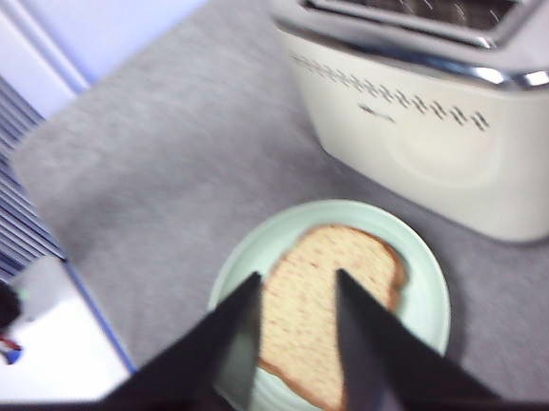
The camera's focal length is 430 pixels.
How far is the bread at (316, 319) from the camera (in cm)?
35.4
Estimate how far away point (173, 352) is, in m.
0.080
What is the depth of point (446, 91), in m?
0.260
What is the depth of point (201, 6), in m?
0.818
